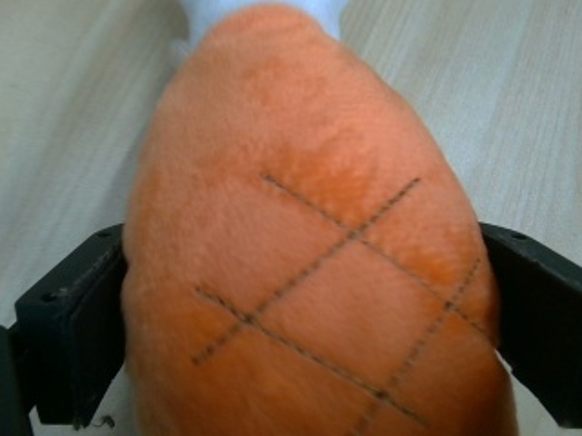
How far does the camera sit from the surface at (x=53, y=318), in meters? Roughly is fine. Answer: It's roughly 0.06 meters from the lens.
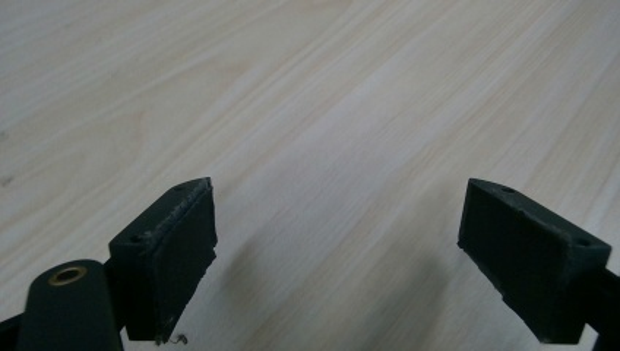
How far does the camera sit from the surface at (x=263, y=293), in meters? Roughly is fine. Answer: It's roughly 0.11 meters from the lens.
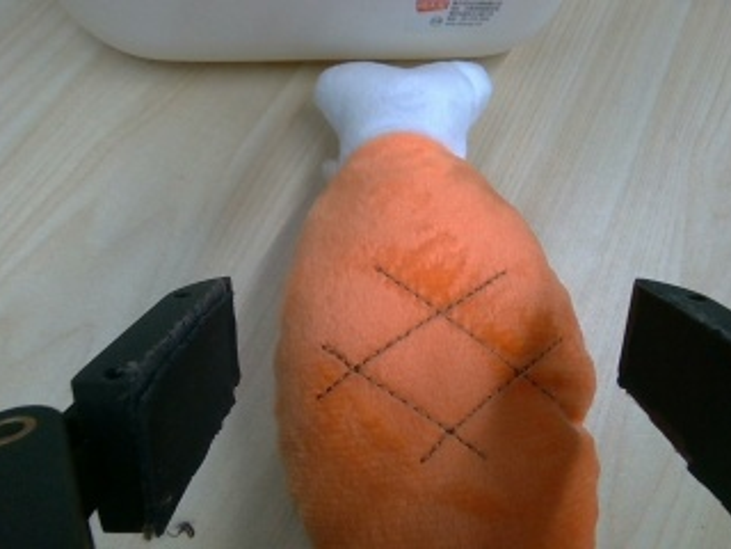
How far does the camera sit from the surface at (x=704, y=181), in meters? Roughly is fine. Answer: It's roughly 0.18 meters from the lens.
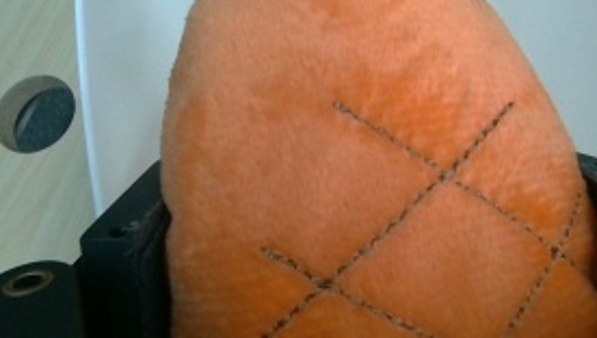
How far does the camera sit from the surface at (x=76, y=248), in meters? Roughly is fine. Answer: It's roughly 0.27 meters from the lens.
